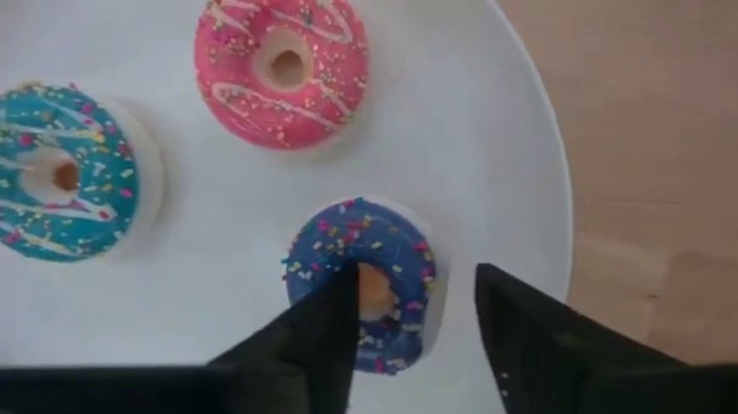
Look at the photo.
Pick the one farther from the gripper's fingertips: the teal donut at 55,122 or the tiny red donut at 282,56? the teal donut
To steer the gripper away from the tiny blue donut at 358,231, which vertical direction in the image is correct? down
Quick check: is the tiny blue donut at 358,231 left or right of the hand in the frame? left
